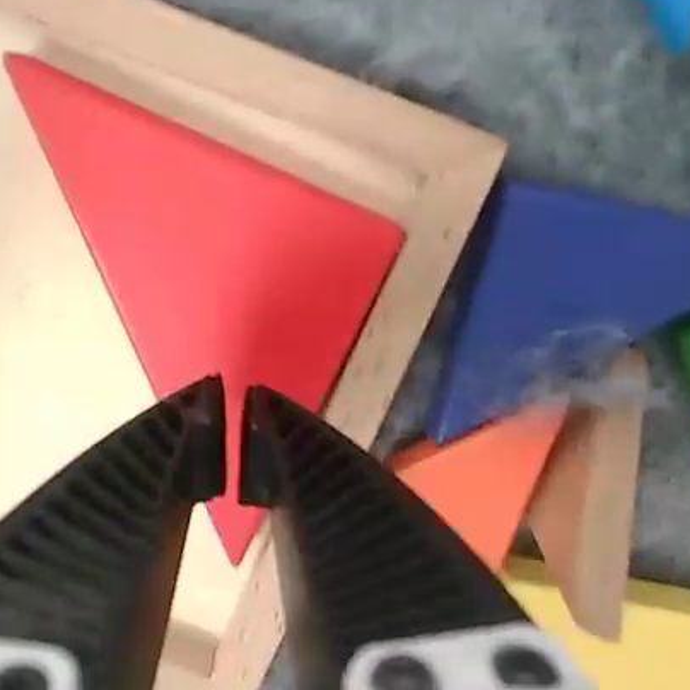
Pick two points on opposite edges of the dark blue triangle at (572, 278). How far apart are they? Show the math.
True size ≈ 3.1 cm
Endpoints: (519, 183), (612, 351)
Size in pixels = √((612 - 519)² + (351 - 183)²) = 192 px
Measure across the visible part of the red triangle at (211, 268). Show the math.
True size ≈ 4.5 cm
Endpoints: (120, 310), (352, 205)
Size in pixels = √((352 - 120)² + (310 - 205)²) = 255 px
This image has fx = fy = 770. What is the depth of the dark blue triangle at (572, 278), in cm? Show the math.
Depth = focal length × true size / size in pixels = 770 × 3.1 / 192 = 12.4 cm
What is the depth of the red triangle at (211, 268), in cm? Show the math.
Depth = focal length × true size / size in pixels = 770 × 4.5 / 255 = 13.6 cm
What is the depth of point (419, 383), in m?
0.142
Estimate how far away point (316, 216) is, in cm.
13.1
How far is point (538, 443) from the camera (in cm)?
13.3
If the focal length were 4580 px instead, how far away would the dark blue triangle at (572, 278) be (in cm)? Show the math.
Depth = focal length × true size / size in pixels = 4580 × 3.1 / 192 = 73.9 cm
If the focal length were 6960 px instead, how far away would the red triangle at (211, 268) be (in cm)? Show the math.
Depth = focal length × true size / size in pixels = 6960 × 4.5 / 255 = 122.8 cm
